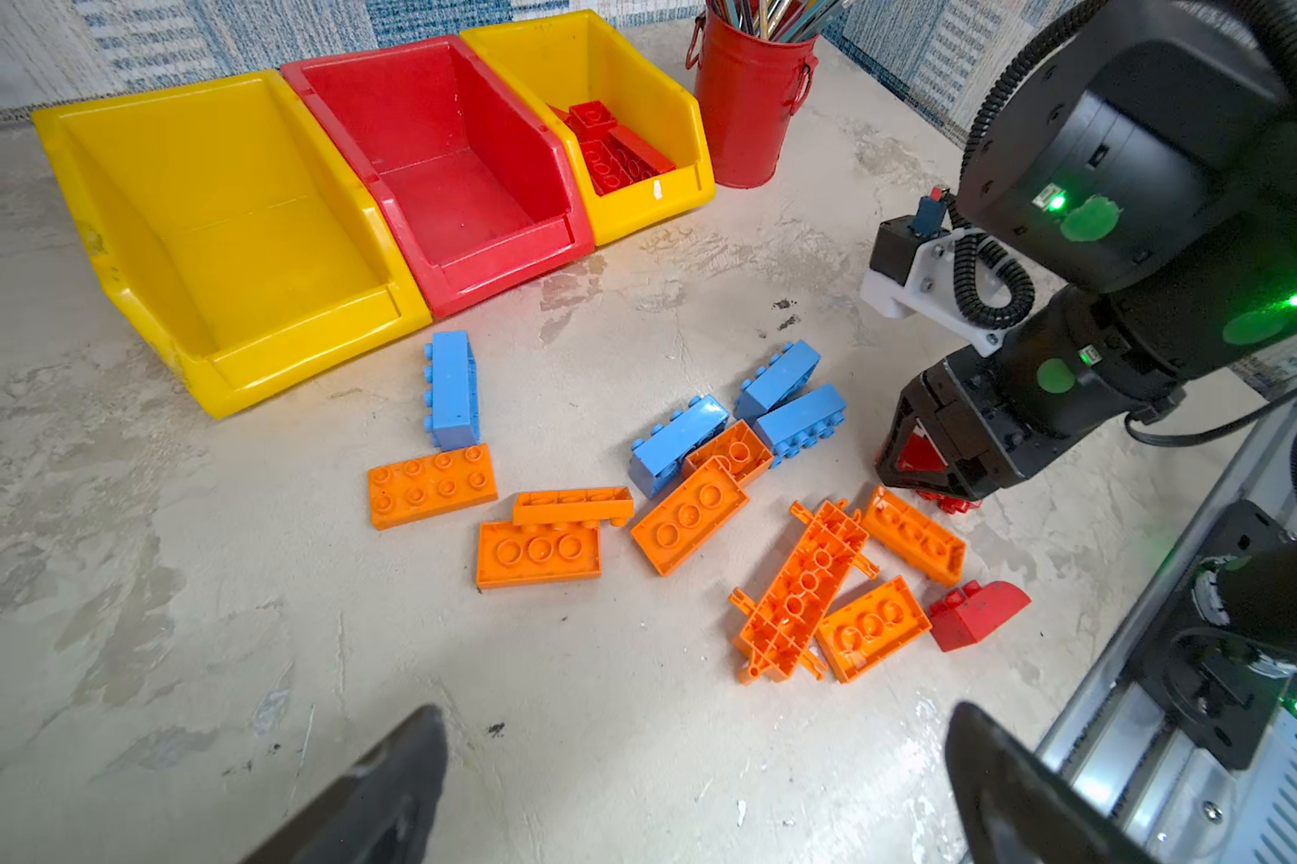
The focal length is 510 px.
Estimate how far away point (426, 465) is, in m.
0.29
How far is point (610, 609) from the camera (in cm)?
27.9
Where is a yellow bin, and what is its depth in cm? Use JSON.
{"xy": [248, 265], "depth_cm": 34.0}
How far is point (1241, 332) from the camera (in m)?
0.17
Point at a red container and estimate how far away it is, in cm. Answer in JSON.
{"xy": [464, 171], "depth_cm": 41.9}
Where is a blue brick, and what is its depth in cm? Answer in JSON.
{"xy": [780, 381], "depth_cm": 33.5}
